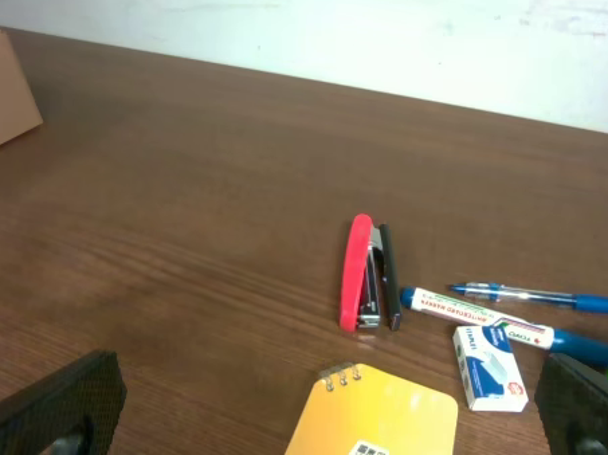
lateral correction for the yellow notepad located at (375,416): right
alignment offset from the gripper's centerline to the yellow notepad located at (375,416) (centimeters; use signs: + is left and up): (-2.3, -12.6)
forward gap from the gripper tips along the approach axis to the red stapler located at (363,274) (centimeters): 19.2
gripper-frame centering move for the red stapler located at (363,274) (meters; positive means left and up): (-0.021, -0.098)
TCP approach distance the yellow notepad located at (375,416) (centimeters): 9.5
